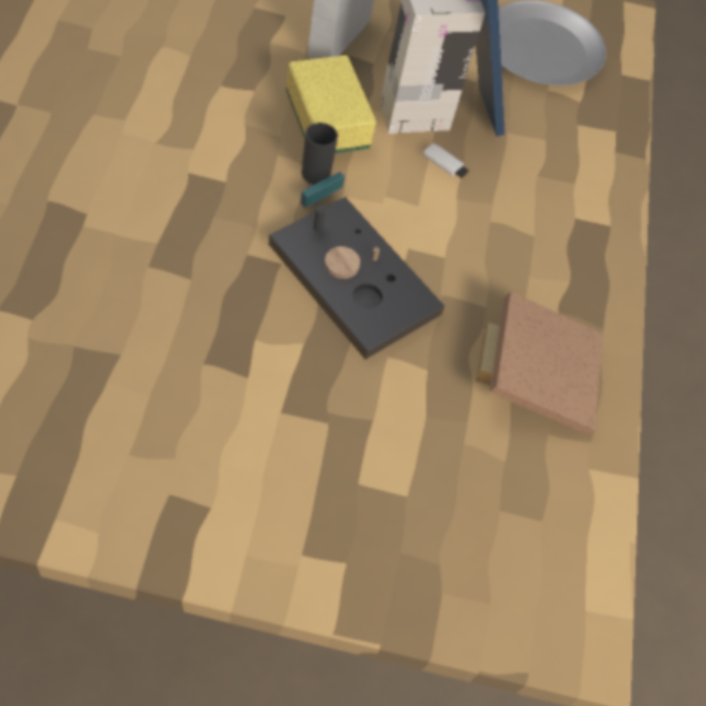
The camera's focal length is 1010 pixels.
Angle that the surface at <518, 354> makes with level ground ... 17°
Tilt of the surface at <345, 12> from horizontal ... 90°
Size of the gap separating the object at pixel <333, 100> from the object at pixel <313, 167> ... 7 mm
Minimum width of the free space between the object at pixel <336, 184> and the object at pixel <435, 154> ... 102 mm
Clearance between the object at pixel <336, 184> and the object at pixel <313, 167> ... 6 mm
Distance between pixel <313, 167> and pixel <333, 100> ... 87 mm
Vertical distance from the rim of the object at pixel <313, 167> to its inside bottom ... 52 mm
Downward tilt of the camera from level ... 57°
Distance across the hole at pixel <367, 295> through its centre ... 29 mm
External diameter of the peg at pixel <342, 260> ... 33 mm
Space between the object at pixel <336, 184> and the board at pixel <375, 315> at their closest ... 18 mm
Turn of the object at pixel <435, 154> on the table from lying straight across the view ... 41°
